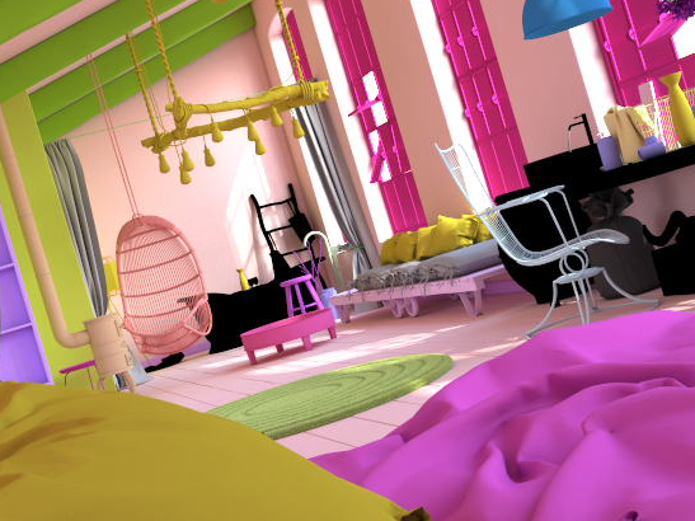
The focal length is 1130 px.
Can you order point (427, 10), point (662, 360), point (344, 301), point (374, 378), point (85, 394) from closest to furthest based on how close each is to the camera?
point (85, 394) < point (662, 360) < point (374, 378) < point (427, 10) < point (344, 301)

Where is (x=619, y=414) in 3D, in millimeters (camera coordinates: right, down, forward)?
(488, 279, 2075)

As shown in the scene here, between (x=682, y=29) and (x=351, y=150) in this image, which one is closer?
(x=351, y=150)

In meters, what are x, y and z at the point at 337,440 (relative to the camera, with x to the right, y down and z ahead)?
(-0.05, 0.82, 5.12)

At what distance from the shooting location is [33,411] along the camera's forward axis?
138cm

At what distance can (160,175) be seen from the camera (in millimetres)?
14208

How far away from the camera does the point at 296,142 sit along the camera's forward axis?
14.4 meters

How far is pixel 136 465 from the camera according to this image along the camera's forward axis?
980 millimetres

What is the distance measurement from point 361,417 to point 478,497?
3.75 m

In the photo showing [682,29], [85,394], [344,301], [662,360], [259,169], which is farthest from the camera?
[259,169]

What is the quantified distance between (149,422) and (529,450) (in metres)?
1.17

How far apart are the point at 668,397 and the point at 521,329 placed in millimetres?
5112

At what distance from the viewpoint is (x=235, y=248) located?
1444cm

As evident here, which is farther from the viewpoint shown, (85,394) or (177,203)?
(177,203)

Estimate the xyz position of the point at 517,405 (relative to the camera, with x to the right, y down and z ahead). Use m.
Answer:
(0.36, 0.31, 2.43)

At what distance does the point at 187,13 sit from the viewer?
1220 cm

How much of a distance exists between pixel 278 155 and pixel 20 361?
673 cm

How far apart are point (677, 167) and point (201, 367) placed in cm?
660

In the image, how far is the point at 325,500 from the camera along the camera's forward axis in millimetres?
1127

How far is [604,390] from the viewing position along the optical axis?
2320mm

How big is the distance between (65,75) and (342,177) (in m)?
3.28

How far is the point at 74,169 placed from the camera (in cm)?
1199

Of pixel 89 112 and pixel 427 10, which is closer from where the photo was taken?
pixel 427 10
